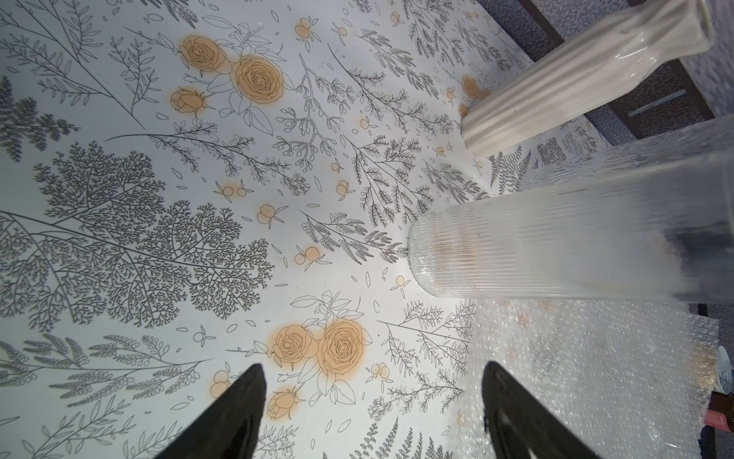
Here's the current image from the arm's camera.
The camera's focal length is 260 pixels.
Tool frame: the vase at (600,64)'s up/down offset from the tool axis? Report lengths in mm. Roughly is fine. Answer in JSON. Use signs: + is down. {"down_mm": -103}
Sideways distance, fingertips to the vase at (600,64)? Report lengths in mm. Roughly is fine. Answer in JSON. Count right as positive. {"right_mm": 171}
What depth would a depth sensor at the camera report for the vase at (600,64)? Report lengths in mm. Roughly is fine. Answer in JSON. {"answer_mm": 191}
